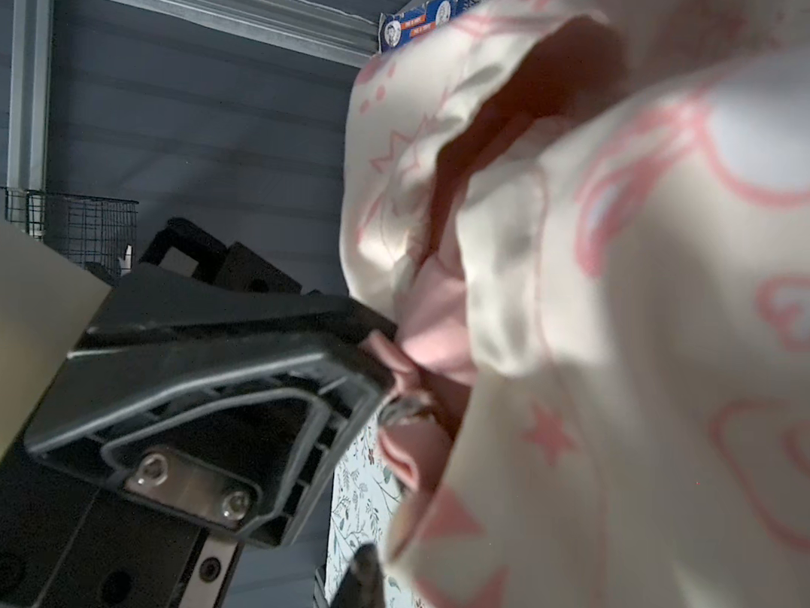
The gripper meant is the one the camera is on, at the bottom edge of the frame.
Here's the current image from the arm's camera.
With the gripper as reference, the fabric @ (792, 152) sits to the right.
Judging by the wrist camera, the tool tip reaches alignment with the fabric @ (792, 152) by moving up.
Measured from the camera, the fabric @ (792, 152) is 4cm away.
